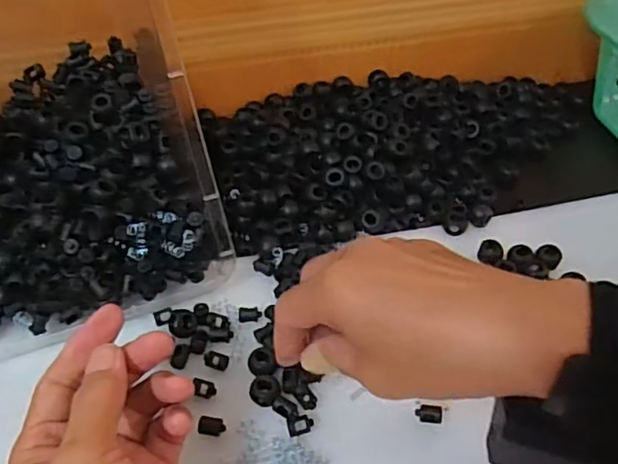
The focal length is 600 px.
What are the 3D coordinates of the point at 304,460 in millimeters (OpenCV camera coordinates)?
(-2, 123, 326)

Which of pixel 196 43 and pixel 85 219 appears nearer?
pixel 85 219

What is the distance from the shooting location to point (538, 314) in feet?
0.730

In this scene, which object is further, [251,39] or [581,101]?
[581,101]

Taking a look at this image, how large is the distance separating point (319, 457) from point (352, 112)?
0.287 m

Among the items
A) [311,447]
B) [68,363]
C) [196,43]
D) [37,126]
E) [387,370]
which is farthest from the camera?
[196,43]

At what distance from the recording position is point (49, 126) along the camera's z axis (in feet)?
1.357

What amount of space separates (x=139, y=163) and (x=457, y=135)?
0.254 meters

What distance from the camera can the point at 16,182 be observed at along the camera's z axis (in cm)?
41.6

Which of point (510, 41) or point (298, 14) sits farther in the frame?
point (510, 41)

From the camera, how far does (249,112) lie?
1.698ft

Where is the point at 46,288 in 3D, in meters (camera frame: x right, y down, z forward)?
(-0.162, 0.035, 0.373)

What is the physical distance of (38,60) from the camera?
435mm

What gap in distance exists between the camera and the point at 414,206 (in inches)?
18.14

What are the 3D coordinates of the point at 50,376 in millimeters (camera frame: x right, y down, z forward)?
(-122, 68, 284)

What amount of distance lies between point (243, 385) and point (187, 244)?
0.314 ft

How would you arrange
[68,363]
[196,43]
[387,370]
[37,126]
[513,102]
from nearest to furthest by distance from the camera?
[387,370] < [68,363] < [37,126] < [196,43] < [513,102]

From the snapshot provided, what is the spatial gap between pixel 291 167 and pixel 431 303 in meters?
0.245

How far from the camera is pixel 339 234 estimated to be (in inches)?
16.93

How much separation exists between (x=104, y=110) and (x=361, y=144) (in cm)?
19.4

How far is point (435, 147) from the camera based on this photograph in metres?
0.468

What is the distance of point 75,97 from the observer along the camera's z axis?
1.354ft

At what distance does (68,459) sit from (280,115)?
0.340m
